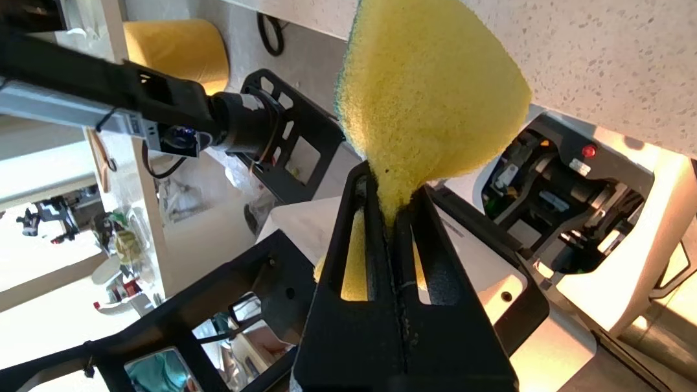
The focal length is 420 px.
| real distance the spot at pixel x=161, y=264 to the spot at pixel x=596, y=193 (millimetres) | 1403 |
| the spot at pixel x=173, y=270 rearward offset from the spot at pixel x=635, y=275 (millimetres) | 658 |
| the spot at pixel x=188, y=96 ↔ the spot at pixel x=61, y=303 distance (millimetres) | 3664 |
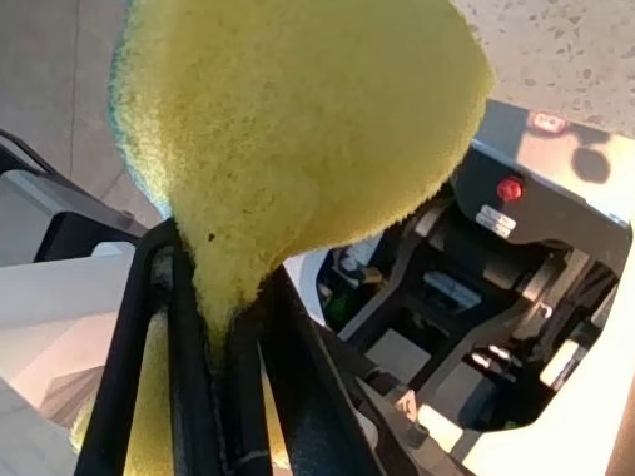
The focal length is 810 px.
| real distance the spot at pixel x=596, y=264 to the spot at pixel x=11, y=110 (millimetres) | 1282 |
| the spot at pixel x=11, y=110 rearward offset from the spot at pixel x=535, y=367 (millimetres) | 617 |
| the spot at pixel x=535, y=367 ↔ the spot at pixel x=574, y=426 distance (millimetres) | 108 |
